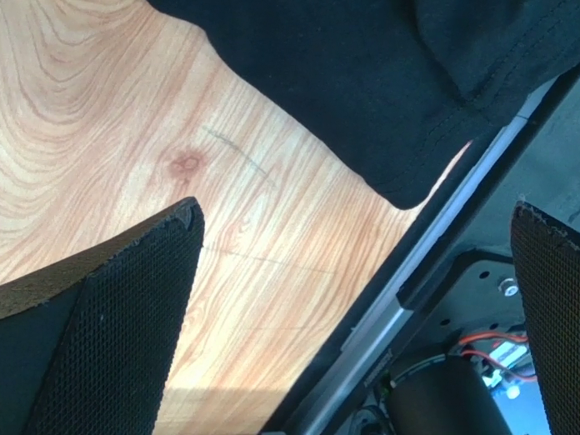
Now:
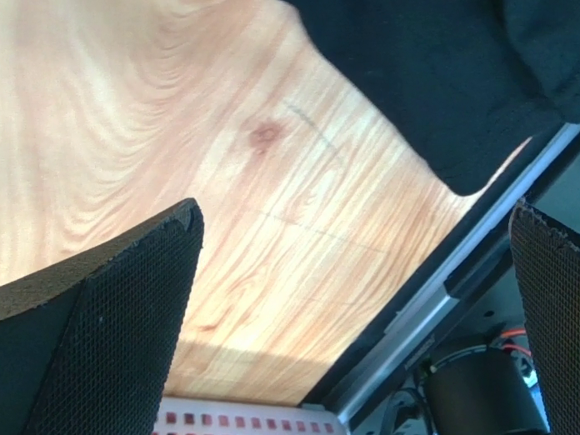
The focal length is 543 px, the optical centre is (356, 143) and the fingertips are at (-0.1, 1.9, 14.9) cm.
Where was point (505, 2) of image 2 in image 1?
[418, 6]
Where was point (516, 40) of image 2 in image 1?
[432, 43]
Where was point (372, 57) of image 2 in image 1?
[292, 74]
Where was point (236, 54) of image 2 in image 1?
[142, 81]
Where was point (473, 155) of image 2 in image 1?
[411, 166]
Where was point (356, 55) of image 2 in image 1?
[275, 72]
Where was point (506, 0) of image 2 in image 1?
[418, 4]
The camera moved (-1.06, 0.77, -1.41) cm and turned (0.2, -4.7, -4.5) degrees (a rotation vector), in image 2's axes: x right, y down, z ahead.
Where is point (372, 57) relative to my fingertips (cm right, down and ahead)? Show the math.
Same point in image 1: (292, 74)
Lens distortion: small
Without the rotation = (292, 74) rotated by (-0.2, 4.7, 4.5) degrees = (342, 73)
Shift in x = 342 - 372 = -30 px
Pixels from centre = 342 - 356 = -14 px
Depth = (focal length * move right - pixels from centre * move ahead) / shift = (543 * (-1.06) - (-14) * (-1.41)) / (-30) = (-575.58 - 19.74) / (-30) = -595.32 / (-30) = 19.8 cm
Right of the camera = (x - centre x) * depth / focal length = (372 - 356) * 19.8 / 543 = 0.6 cm
Down from the camera = (y - centre y) * depth / focal length = (57 - 143) * 19.8 / 543 = -3.1 cm
Offset = (right, down, depth) - fingertips = (0.6, -3.1, 19.8) - (-0.1, 1.9, 14.9) = (0.7, -5.0, 4.9) cm
Would closing now pinch that exact spot? no
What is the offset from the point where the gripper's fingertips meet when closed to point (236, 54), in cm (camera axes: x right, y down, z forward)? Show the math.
Same point in image 1: (142, 81)
Lens distortion: small
Without the rotation = (142, 81) rotated by (-0.2, 4.7, 4.5) degrees = (197, 70)
Shift in x = 197 - 236 = -39 px
Pixels from centre = 197 - 356 = -159 px
Depth = (focal length * move right - pixels from centre * move ahead) / shift = (543 * (-1.06) - (-159) * (-1.41)) / (-39) = (-575.58 - 224.19) / (-39) = -799.77 / (-39) = 20.5 cm
Right of the camera = (x - centre x) * depth / focal length = (236 - 356) * 20.5 / 543 = -4.5 cm
Down from the camera = (y - centre y) * depth / focal length = (54 - 143) * 20.5 / 543 = -3.4 cm
Offset = (right, down, depth) - fingertips = (-4.5, -3.4, 20.5) - (-0.1, 1.9, 14.9) = (-4.4, -5.3, 5.6) cm
Would closing now pinch that exact spot? no
